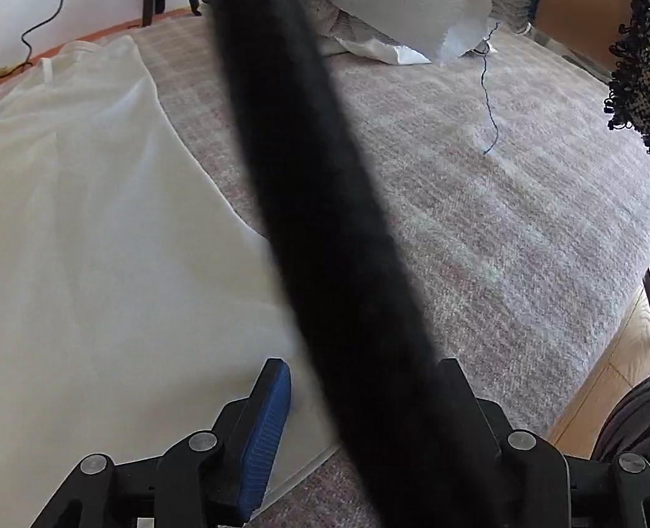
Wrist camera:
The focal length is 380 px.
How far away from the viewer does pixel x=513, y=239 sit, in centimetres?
17cm.

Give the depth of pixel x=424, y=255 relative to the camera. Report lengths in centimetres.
About 16cm from the camera.

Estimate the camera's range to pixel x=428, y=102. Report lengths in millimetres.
That's 246mm.

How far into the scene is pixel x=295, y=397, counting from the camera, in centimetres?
Roughly 11cm.

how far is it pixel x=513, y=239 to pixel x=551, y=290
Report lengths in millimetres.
Straight line: 32mm.

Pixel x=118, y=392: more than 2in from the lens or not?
yes

